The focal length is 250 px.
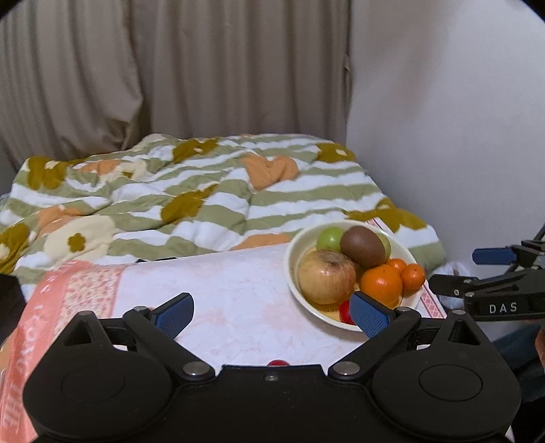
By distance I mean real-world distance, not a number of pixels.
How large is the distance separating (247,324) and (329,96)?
1.36 metres

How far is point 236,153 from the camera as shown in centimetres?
102.5

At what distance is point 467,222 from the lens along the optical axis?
63.0 centimetres

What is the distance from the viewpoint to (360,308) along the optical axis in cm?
12.7

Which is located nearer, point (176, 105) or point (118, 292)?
point (118, 292)

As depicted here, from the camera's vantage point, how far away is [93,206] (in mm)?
762

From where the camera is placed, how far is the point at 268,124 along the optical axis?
135.7 cm

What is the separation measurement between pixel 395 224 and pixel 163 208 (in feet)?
2.21

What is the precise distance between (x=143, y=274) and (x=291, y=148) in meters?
0.92

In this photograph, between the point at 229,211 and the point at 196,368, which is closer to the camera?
the point at 196,368

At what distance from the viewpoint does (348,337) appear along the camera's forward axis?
0.946ft

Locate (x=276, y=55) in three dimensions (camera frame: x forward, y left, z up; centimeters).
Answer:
(106.4, -2.1, 93.7)

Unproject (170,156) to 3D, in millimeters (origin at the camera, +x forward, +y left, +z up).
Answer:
(1021, 446, 356)

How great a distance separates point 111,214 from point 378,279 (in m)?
0.78

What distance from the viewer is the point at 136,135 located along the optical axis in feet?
3.74

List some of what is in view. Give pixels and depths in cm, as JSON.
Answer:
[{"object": "pale pink towel", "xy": [235, 300], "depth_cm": 32.8}]

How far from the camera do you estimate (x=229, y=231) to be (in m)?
0.67

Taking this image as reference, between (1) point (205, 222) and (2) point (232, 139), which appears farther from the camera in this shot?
(2) point (232, 139)
